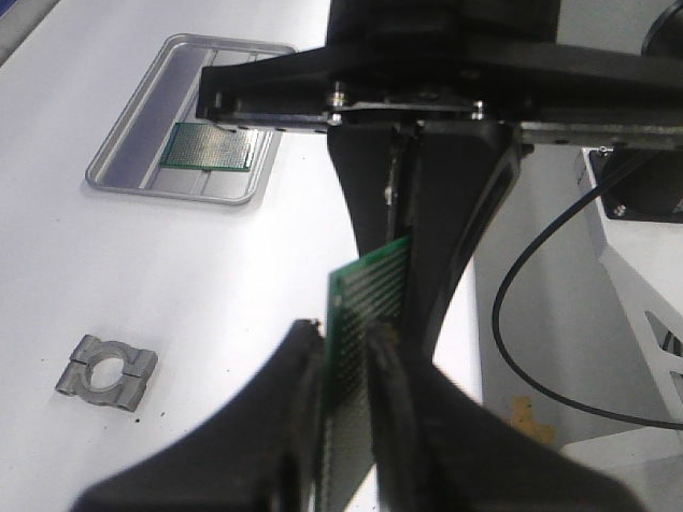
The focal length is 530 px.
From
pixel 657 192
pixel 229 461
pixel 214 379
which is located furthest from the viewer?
pixel 657 192

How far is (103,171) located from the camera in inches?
18.25

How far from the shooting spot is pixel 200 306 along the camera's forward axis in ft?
1.27

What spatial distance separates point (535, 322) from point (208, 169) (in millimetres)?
919

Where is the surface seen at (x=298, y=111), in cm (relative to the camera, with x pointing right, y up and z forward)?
(-1.4, 4.6, 16.7)

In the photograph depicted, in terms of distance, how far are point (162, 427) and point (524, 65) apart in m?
0.30

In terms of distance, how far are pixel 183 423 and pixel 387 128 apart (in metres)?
0.26

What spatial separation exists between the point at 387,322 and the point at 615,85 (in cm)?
8.2

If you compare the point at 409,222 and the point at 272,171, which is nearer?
the point at 409,222

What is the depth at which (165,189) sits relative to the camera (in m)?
0.45

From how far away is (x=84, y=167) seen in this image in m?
0.47

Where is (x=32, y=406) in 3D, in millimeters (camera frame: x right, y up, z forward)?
(-194, -94, 340)

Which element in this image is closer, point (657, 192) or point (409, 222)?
point (409, 222)

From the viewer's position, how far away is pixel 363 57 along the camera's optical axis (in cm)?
14.3

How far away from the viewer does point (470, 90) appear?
0.463 feet

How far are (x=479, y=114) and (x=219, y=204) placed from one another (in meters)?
0.34

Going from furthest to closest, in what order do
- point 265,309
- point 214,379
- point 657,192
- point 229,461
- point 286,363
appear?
point 657,192 > point 265,309 > point 214,379 > point 286,363 > point 229,461

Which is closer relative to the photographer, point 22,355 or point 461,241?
point 461,241

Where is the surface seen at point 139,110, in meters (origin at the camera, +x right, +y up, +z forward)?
(-0.198, 0.143, 0.515)

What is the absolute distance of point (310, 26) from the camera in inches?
24.36

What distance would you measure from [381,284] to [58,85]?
54.3cm

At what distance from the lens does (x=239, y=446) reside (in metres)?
0.07

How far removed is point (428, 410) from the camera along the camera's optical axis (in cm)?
8.0
